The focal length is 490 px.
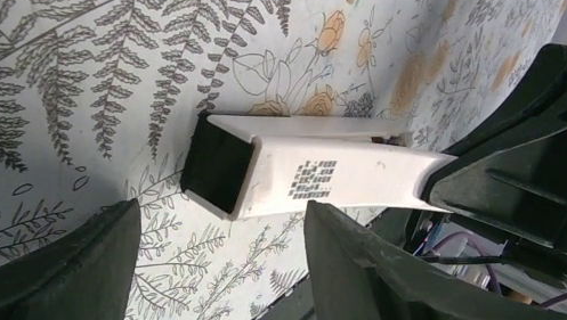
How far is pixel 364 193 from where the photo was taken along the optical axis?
0.694 feet

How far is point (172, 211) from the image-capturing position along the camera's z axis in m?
0.17

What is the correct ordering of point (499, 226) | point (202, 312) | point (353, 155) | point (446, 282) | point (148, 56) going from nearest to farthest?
point (446, 282), point (148, 56), point (353, 155), point (202, 312), point (499, 226)

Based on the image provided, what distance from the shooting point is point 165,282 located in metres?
0.18

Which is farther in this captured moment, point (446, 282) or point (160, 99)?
point (160, 99)

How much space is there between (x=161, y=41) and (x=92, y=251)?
0.06 m

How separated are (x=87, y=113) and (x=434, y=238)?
0.45 metres

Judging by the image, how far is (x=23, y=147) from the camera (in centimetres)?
10.9

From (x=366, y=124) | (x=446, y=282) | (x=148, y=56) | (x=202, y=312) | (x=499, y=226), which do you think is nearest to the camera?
(x=446, y=282)

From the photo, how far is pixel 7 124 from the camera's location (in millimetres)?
103

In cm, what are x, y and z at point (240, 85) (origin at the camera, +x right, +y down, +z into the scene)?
(-1.5, -2.6, 16.9)

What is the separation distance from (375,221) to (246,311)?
151 millimetres

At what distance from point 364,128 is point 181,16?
0.12 meters

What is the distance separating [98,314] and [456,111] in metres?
0.38

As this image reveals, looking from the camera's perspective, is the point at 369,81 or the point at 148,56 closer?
the point at 148,56

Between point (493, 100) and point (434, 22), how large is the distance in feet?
0.92

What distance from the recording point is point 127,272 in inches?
5.63

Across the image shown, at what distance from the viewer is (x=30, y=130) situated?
0.11 meters

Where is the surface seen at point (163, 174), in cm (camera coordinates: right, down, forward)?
(-3.9, 0.5, 15.5)

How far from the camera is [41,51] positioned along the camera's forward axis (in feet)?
0.34

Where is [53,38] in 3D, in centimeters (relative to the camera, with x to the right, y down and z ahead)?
(-5.2, -2.7, 10.4)

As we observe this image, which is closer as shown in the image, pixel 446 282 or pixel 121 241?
pixel 446 282

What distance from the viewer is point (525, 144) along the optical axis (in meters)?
0.25
